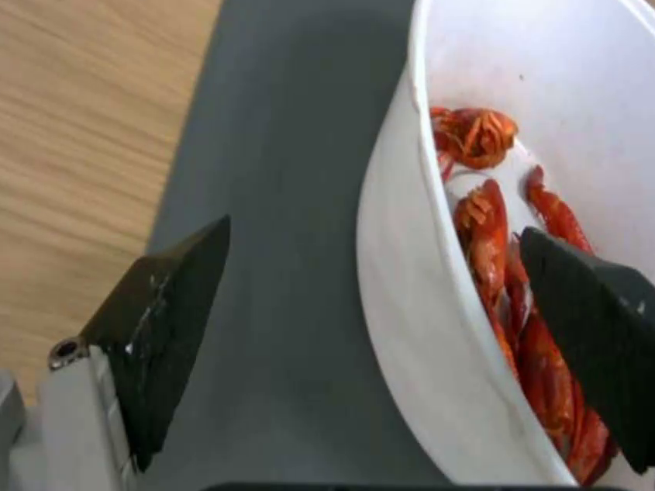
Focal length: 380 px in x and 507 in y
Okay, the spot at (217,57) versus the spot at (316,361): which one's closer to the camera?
the spot at (316,361)

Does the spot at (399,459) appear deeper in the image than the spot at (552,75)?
no

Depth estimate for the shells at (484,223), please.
19.4 cm

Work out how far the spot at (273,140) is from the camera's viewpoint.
20.9 cm

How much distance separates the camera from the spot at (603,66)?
20.6 cm

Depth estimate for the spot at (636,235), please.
22.1 cm

